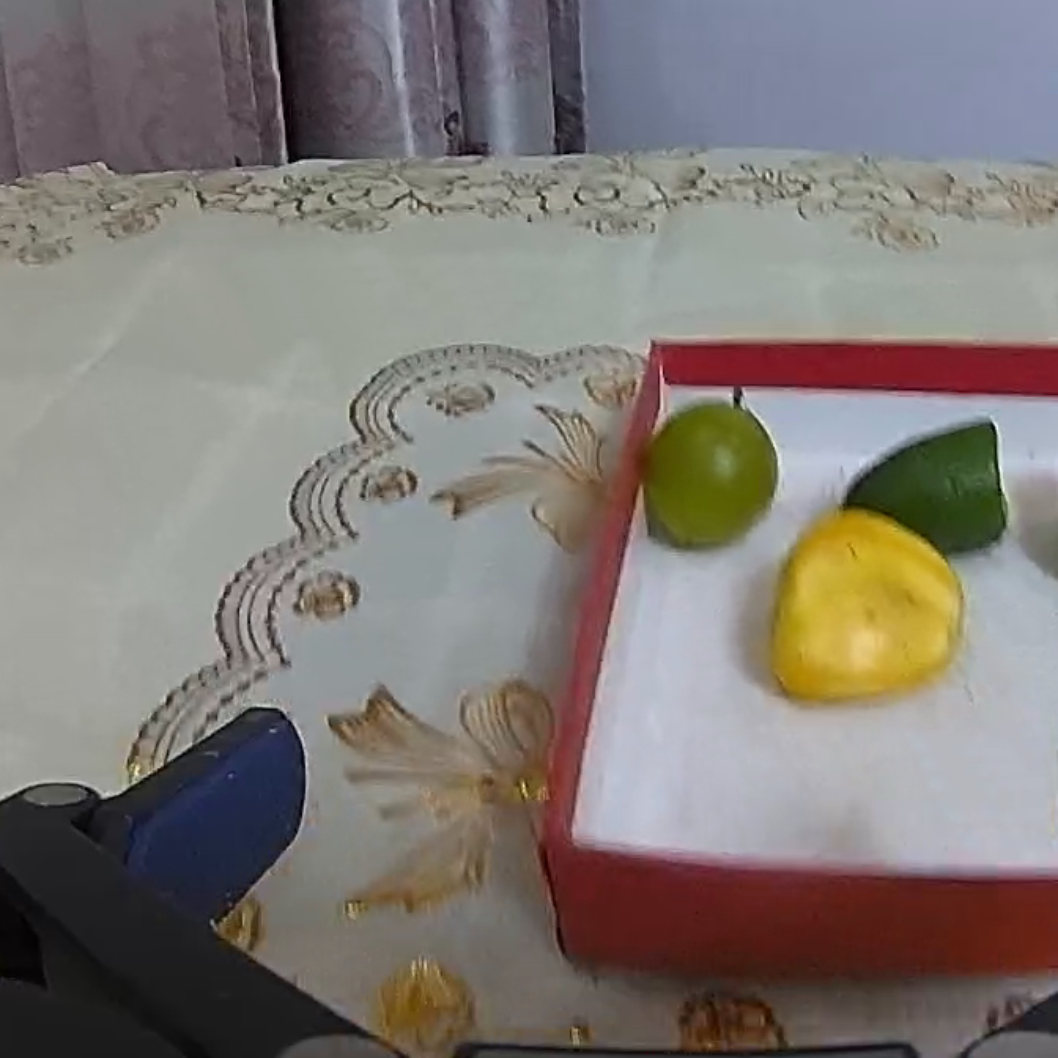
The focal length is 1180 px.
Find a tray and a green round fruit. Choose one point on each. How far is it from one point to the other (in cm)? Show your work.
Tray: at (893, 792), depth ≈ 22.4 cm
Green round fruit: at (709, 458), depth ≈ 28.8 cm
Gap across the image ≈ 7.4 cm
Depth gap = 28.8 − 22.4 = 6.4 cm
Straight-line distance = √(gap across the image² + depth gap²) = √(7.4² + 6.4²) = 9.8 cm
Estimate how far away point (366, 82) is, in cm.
87.1
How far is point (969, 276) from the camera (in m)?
0.456
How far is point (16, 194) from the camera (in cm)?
59.3
